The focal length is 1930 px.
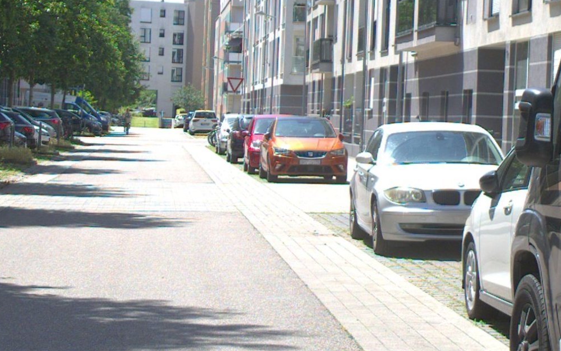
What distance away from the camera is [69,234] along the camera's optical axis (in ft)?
74.5

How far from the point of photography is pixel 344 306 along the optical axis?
1503cm

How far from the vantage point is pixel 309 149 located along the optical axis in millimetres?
41430

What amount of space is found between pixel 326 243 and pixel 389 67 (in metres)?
42.4

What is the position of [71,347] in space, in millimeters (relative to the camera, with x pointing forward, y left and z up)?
(12306, 1333, -1088)

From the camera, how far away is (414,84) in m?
54.9

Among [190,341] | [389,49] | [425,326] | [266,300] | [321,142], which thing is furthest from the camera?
[389,49]

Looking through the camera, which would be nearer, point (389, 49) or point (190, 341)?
point (190, 341)

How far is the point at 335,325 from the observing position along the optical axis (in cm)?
1366

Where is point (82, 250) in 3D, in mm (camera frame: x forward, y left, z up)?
(20081, 2057, -781)

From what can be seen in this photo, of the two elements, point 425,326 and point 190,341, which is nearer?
point 190,341

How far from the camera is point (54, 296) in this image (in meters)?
15.6

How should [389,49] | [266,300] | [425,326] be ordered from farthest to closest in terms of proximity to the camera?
[389,49] > [266,300] > [425,326]

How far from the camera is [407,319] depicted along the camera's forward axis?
14.3 m

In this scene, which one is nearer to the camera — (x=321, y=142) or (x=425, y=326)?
(x=425, y=326)

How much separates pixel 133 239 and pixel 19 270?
13.8 ft

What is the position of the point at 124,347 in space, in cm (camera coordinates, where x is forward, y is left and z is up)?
(1234, 100, -109)

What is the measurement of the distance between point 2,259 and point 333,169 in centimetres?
2267

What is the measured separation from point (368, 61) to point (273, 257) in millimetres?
50860

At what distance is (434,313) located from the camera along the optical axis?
1475 cm

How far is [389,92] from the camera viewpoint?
2534 inches

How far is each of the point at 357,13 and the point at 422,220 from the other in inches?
2166

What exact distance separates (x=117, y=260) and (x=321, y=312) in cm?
519
